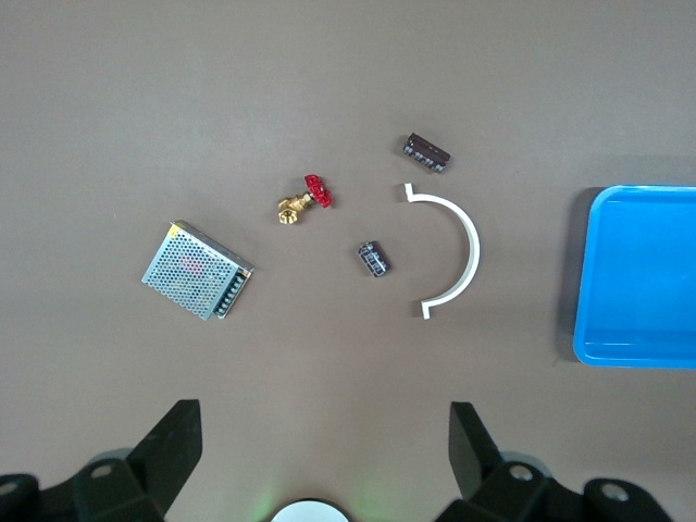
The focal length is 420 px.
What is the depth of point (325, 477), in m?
0.69
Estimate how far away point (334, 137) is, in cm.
59.1
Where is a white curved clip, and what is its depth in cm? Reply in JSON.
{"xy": [474, 245], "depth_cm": 59.6}
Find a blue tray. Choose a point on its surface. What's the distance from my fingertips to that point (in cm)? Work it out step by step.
Where the fingertips would meet: at (324, 425), depth: about 16.4 cm
Blue tray: at (636, 307), depth: about 62.9 cm
Ahead = object depth - fingertip depth = 62.9 - 16.4 = 46.5 cm
Right of the fingertips: about 44.0 cm
Down from the fingertips: about 0.0 cm
Total distance = sqrt(ahead^2 + right^2 + down^2) = sqrt(46.5^2 + 44.0^2 + 0.0^2) = 64.0 cm
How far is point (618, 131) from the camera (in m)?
0.58
